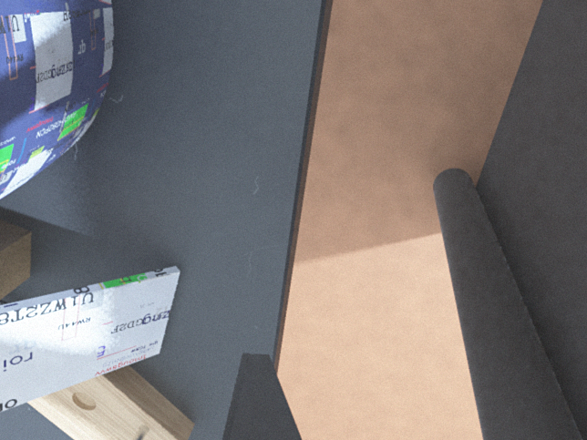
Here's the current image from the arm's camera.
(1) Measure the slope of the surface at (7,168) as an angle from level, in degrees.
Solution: about 88°
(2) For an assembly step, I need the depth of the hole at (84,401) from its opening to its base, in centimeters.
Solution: about 0.4 cm
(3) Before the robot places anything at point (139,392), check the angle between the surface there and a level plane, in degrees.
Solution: about 90°
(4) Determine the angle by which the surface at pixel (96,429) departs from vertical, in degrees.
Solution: about 90°
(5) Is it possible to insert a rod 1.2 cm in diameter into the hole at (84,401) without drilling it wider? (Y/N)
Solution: Y
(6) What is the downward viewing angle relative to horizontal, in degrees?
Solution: about 62°
